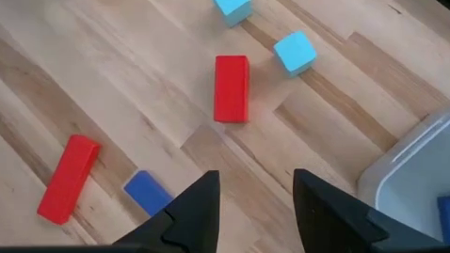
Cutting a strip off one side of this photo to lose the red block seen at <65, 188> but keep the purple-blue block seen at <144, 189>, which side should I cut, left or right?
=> Left
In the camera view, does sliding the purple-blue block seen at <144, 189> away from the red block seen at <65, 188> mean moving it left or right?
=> Right
